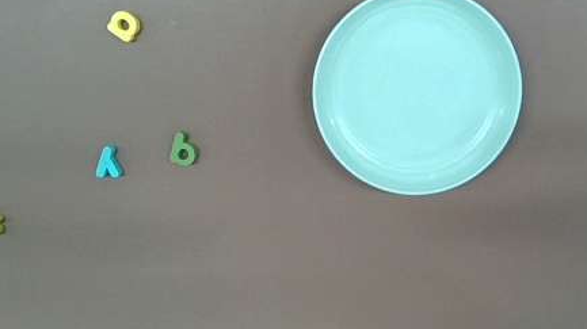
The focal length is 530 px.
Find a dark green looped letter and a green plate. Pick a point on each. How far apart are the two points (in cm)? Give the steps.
Dark green looped letter: pixel (182, 150), depth ~ 53.7 cm
Green plate: pixel (416, 91), depth ~ 51.8 cm
Gap across the image ~ 24.6 cm
Depth gap = 53.7 - 51.8 = 1.9 cm
Straight-line distance = sqrt(gap across the image**2 + depth gap**2) = sqrt(24.6**2 + 1.9**2) = 24.7 cm
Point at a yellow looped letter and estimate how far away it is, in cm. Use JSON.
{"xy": [125, 27], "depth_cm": 50.4}
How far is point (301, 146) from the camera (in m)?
0.537
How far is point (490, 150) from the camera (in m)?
0.518
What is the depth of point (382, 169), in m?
0.532
